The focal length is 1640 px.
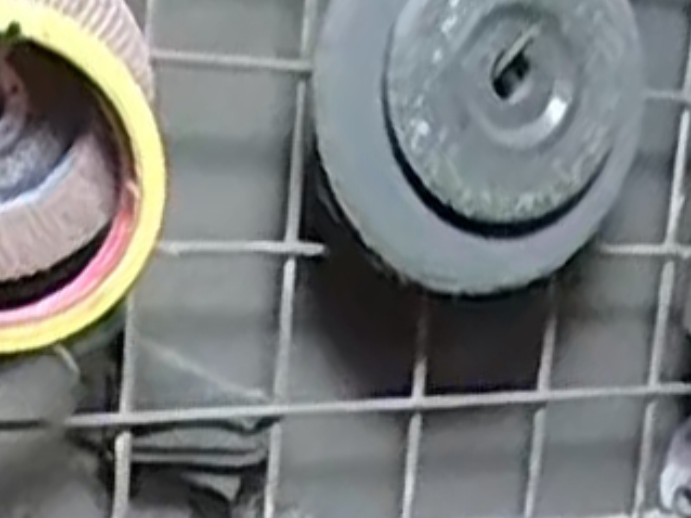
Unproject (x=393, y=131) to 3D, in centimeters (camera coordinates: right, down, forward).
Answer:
(1.5, -3.9, 50.6)

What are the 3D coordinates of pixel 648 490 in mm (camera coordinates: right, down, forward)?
(119, 91, 635)

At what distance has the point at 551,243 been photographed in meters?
0.54

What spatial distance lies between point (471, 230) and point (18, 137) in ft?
0.47

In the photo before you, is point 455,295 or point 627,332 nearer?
point 455,295

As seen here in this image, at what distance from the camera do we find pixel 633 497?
2.044 feet

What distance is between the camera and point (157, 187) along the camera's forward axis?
463 mm

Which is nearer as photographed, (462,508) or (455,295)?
(455,295)

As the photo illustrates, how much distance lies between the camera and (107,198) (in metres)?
0.47

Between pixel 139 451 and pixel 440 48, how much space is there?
0.515 feet

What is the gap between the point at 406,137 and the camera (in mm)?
507

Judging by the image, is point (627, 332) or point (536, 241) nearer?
point (536, 241)

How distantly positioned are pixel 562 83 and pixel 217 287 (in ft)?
0.43

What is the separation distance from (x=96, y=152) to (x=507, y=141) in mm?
133

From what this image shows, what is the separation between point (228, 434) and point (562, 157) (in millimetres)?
140

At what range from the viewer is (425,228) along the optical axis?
0.52 meters

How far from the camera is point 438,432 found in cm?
57.4

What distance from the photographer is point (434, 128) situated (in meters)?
0.51

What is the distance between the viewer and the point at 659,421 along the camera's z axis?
0.64 metres

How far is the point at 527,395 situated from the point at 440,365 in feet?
0.13

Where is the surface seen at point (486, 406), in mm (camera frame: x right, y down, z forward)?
(50, 52, 575)
